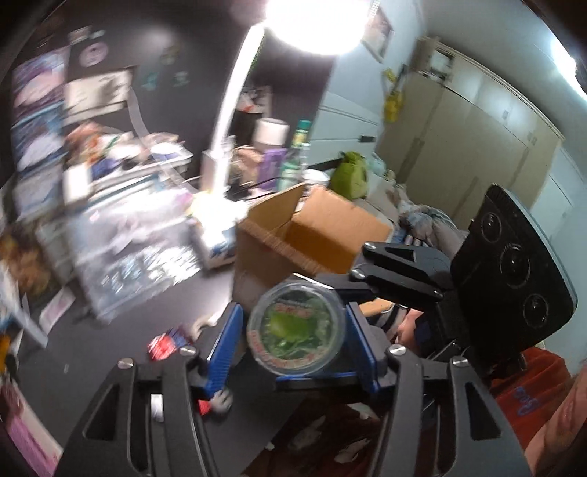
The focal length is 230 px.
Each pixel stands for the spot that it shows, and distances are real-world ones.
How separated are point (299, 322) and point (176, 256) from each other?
0.337 metres

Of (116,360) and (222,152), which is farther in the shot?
(222,152)

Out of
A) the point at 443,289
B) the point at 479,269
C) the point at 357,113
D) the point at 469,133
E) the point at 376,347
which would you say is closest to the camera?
the point at 376,347

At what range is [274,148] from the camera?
599mm

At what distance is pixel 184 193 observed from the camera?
44.5 centimetres

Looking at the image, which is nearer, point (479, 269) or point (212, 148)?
point (479, 269)

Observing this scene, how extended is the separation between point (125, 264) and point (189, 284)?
11.8 cm

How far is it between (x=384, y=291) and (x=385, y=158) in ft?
9.143

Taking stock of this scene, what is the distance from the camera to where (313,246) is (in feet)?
1.252

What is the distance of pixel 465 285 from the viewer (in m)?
0.114

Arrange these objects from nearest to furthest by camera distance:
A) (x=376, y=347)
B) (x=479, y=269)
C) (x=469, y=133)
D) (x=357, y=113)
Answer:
(x=376, y=347), (x=479, y=269), (x=357, y=113), (x=469, y=133)

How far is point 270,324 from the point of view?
103 millimetres

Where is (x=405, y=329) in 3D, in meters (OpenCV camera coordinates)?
(0.091, 0.073, 0.155)

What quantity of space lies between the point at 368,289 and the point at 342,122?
44.13 inches

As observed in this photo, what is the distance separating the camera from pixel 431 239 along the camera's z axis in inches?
54.93

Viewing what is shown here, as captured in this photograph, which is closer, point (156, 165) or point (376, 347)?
point (376, 347)

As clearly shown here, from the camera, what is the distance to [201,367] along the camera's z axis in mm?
71

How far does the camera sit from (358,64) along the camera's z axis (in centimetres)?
99.9

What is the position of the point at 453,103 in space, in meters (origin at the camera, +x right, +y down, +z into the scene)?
(1.817, -1.575, 1.730)

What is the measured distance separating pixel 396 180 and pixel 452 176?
28.82 inches

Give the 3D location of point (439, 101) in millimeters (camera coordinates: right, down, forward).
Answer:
(1665, -1598, 1816)

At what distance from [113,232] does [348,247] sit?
14.93 inches

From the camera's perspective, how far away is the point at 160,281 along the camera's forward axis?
32.6 cm
